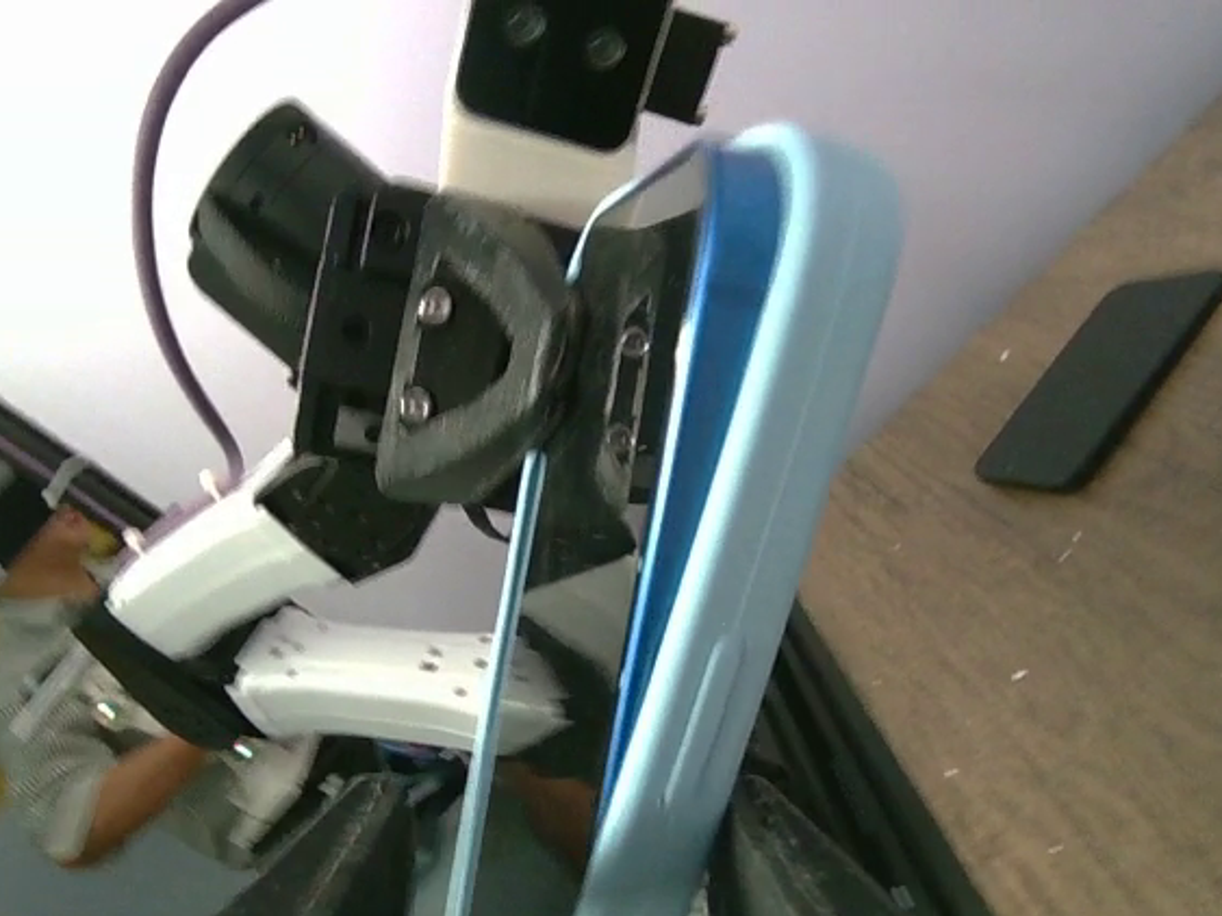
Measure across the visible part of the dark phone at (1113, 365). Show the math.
True size: about 14.6 cm
Edges: (1021, 488), (1180, 276)
Size in pixels = sqrt((1180 - 1021)^2 + (488 - 276)^2) = 265 px
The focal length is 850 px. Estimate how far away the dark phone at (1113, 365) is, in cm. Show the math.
Distance from the camera = focal length * true size / size in pixels = 850 * 14.6 / 265 = 46.8 cm
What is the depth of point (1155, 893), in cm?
28.7
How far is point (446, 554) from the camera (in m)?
0.736
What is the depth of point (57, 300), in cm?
65.4
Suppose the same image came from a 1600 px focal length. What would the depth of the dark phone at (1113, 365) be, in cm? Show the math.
Distance from the camera = focal length * true size / size in pixels = 1600 * 14.6 / 265 = 88.2 cm
